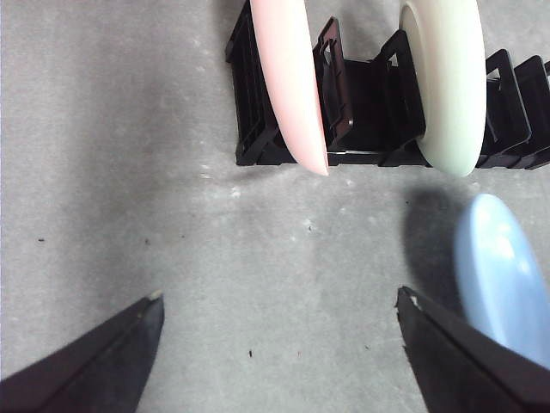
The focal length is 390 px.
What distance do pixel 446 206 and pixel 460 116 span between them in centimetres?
17.9

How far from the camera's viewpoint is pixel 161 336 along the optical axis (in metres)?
0.30

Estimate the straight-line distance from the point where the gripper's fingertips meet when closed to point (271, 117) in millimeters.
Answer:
193

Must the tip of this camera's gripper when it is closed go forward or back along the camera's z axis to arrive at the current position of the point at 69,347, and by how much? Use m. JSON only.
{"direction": "back", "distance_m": 0.035}

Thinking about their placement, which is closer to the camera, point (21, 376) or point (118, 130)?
point (21, 376)

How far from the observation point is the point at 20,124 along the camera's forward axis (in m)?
0.30

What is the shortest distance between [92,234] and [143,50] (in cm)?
17.2

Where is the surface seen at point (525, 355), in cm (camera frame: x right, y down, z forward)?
(22.6, 13.8, 36.2)

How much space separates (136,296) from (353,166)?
0.794ft

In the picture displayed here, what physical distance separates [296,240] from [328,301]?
63 mm

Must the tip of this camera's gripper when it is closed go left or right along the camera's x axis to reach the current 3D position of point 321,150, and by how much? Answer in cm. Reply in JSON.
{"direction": "right", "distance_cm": 2.6}

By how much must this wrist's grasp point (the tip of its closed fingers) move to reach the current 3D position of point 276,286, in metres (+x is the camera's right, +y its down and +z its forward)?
(-0.006, 0.040, 0.220)

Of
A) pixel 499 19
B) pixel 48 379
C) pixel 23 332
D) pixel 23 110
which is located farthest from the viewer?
pixel 499 19

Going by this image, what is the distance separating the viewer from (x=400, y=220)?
0.41m

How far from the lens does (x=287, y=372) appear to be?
0.33 m

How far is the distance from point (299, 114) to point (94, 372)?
191mm

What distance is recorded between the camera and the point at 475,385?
80 millimetres

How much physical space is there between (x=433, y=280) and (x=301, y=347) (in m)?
0.16

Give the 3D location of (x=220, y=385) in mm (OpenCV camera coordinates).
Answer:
(-48, 140, 306)

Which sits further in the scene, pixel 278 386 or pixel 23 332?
pixel 278 386

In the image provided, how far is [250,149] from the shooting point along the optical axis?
1.089ft

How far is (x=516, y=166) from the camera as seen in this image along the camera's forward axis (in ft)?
1.61

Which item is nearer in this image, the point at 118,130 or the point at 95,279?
the point at 95,279

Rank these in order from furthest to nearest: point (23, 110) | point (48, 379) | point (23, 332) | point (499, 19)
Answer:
point (499, 19) > point (23, 110) > point (23, 332) > point (48, 379)

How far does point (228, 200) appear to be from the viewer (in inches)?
13.64

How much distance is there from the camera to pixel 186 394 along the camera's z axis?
29.6 cm

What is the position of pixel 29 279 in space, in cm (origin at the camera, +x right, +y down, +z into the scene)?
(-17.8, 5.1, 27.7)
